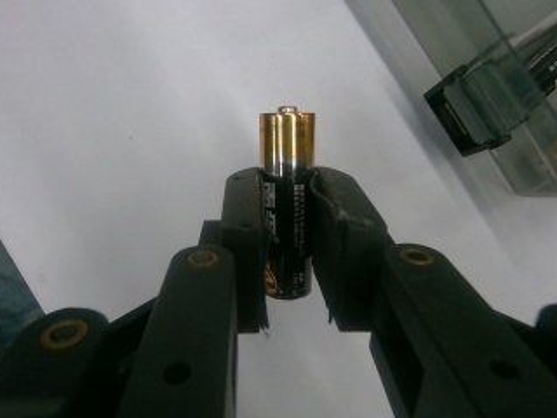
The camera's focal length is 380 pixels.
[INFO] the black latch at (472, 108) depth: 12 cm.
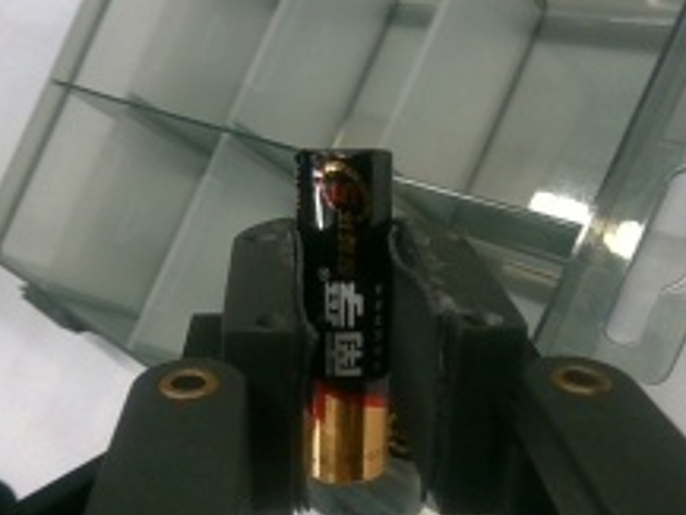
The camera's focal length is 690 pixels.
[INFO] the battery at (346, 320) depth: 10 cm.
